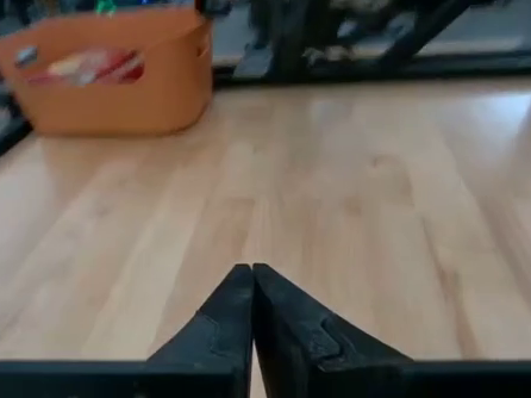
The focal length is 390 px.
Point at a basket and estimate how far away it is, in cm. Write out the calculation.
Pixel: (156, 105)
Endpoints: (2, 77), (210, 68)
Size in the image = √((210 − 2)² + (77 − 68)²) = 208 px
Real size ≈ 26.9 cm
Distance from the camera = focal length × real size ÷ size in the image = 390 × 26.9 ÷ 208 = 50.4 cm
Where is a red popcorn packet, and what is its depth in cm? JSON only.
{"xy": [100, 64], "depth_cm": 53.2}
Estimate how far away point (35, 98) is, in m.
0.496
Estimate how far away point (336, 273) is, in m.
0.286
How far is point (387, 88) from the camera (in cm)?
55.8
